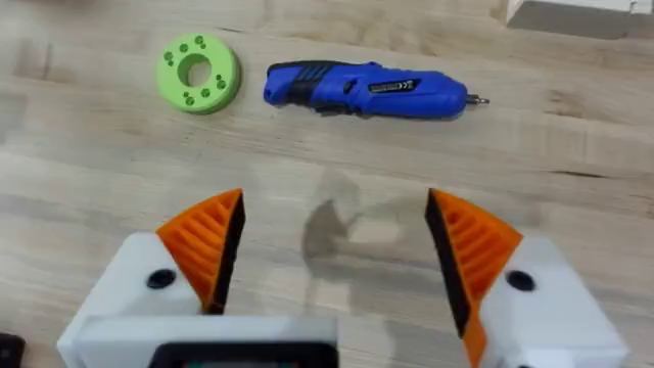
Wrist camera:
Find a screwdriver. Give the pixel, then the depth in millimetres. (364, 89), 365 mm
